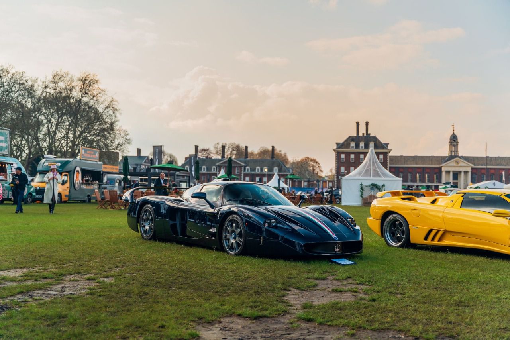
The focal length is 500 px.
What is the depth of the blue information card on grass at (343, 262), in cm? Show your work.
Edges: (332, 261), (353, 261)
True size ~ 33.6 cm
Size in pixels = 353 - 332 = 21 px
Distance from the camera = focal length * true size / size in pixels = 500 * 33.6 / 21 = 800.0 cm
